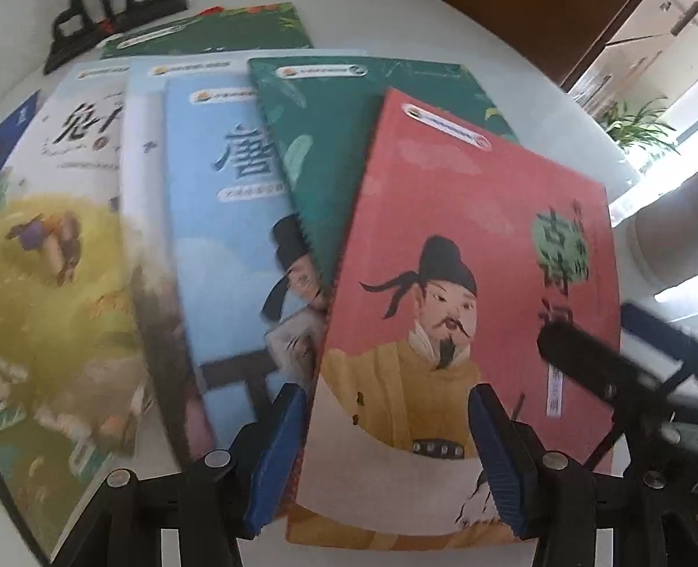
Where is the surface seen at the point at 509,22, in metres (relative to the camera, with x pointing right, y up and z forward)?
(0.159, 0.281, 0.272)

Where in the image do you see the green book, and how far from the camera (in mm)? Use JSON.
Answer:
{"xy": [344, 145], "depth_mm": 168}

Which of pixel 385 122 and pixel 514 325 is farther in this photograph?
pixel 385 122

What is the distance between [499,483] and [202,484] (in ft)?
0.24

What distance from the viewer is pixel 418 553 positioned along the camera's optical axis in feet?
0.41

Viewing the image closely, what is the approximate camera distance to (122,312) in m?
0.12

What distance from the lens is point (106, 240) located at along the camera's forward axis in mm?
132

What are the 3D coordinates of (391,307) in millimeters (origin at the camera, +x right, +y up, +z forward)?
(17, -9, 140)

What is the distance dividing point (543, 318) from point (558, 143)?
16.0 centimetres

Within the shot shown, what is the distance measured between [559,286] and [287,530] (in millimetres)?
176

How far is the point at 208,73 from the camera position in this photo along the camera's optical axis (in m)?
0.17

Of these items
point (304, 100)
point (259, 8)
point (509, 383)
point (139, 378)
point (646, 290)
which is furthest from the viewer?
point (259, 8)

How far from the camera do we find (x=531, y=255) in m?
0.17

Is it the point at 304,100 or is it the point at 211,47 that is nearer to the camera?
the point at 304,100

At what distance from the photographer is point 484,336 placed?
0.15m

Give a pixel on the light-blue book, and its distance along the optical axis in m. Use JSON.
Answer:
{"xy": [218, 238], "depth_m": 0.139}

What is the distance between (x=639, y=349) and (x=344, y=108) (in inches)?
9.36

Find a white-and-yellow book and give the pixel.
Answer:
[44, 271]

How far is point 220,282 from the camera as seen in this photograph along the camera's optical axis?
0.13 metres

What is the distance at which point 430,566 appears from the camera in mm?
122
